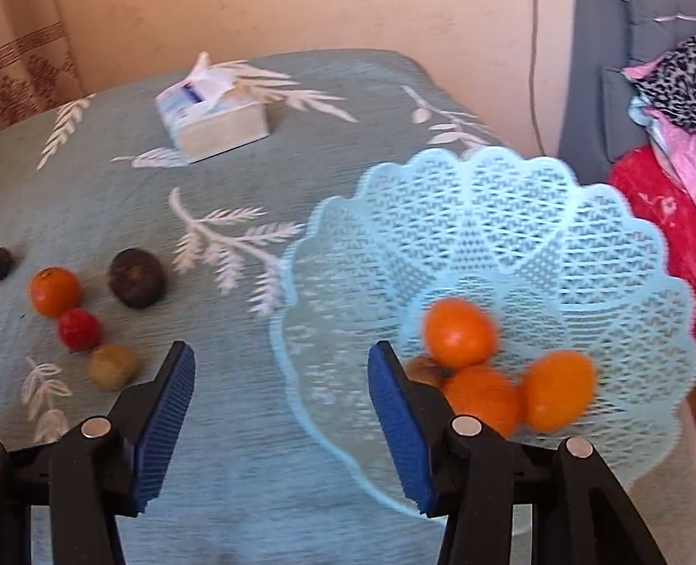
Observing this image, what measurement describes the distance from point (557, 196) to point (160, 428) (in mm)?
245

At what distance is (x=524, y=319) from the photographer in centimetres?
21.6

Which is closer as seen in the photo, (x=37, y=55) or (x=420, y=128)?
(x=420, y=128)

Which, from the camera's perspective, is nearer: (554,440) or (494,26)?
(554,440)

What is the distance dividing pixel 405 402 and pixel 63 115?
0.628m

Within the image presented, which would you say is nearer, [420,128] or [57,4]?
[420,128]

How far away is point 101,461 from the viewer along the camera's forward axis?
61mm

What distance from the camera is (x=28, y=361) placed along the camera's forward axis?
203 millimetres

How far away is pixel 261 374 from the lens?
20.8 centimetres

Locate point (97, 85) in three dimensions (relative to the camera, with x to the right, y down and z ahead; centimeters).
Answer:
(-74.1, -59.8, 92.2)

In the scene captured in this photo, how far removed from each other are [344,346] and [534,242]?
140mm

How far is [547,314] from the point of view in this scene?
0.217 m

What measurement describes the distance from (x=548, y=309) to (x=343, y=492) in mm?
154

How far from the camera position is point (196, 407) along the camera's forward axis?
193 mm

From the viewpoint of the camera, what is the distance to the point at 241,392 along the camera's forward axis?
0.200m

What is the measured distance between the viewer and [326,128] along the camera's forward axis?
1.262 feet

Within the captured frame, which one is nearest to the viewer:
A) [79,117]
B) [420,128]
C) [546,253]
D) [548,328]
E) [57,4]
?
[548,328]

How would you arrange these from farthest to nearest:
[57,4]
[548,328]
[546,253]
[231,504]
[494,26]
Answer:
[494,26]
[57,4]
[546,253]
[548,328]
[231,504]

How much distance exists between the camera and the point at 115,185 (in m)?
0.335

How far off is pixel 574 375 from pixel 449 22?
4.014 ft

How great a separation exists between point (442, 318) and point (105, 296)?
0.223 meters

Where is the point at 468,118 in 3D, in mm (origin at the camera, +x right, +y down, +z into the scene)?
(137, -173, 395)

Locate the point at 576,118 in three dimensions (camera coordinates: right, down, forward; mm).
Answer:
(901, -586, 1249)
